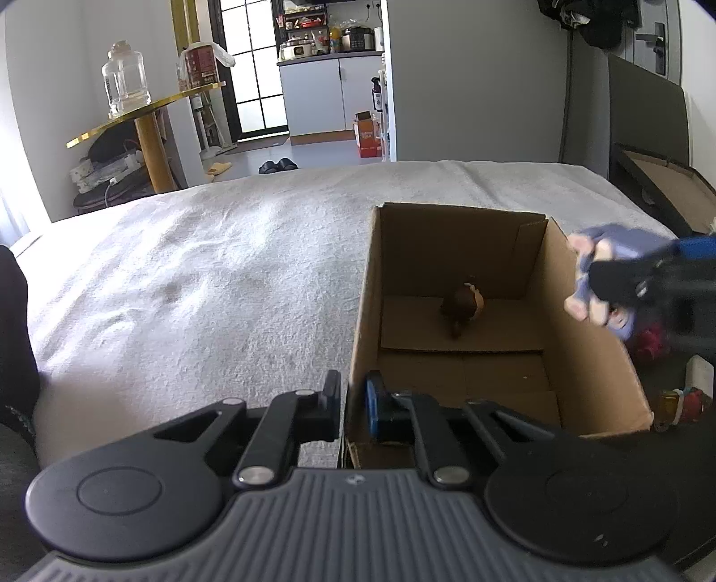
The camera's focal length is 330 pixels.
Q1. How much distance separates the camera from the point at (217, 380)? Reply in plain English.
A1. That's 253 mm.

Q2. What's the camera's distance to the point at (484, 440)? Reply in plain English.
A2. The point at (484, 440) sits about 73 mm away.

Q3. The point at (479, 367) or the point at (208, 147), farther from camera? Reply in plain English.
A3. I'd go with the point at (208, 147).

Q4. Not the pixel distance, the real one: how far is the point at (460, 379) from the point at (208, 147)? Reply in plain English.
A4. That's roughly 3227 mm.

